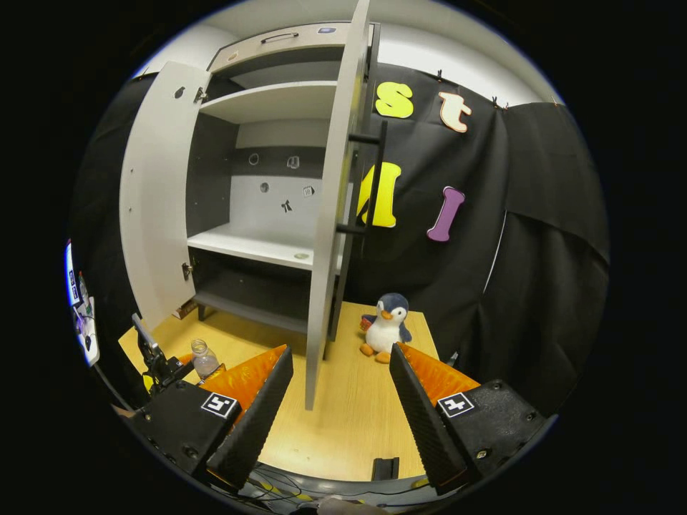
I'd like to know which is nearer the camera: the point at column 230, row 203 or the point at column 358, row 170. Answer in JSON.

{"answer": "point at column 358, row 170"}

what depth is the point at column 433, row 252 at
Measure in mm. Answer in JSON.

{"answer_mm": 1005}

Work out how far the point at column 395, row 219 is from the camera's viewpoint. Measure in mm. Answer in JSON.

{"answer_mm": 951}

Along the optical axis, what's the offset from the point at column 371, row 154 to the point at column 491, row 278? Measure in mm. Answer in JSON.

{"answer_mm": 169}

